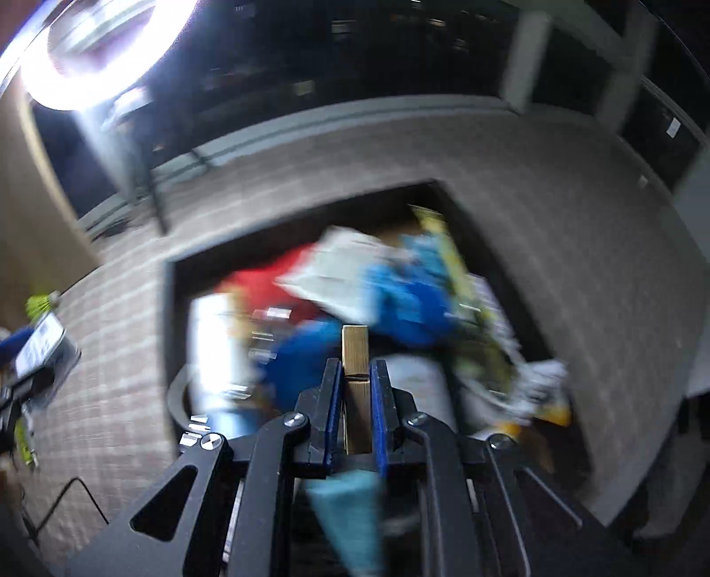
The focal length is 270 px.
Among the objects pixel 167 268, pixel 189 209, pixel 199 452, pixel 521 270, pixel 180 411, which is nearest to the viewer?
pixel 199 452

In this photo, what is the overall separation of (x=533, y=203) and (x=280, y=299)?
14.39 inches

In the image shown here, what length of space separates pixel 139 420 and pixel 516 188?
56.5 cm

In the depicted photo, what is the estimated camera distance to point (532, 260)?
0.906 feet

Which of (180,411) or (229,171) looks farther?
(229,171)

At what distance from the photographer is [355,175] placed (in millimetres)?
340

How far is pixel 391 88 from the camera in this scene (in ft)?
1.352

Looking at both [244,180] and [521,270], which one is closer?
[521,270]

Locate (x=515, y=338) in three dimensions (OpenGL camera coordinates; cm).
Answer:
(13.6, -3.8, -20.3)

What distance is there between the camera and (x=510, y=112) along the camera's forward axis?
48.2 centimetres

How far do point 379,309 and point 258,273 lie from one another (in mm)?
106

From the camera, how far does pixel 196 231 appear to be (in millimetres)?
304

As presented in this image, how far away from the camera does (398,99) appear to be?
16.90 inches

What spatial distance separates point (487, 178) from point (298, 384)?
1.212 ft

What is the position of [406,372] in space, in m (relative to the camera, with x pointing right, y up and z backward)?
(0.031, -0.048, -0.164)

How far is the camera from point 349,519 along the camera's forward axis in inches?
4.78

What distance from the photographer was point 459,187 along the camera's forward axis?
1.083ft

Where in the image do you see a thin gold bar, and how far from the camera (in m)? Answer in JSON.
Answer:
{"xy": [355, 355], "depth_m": 0.116}
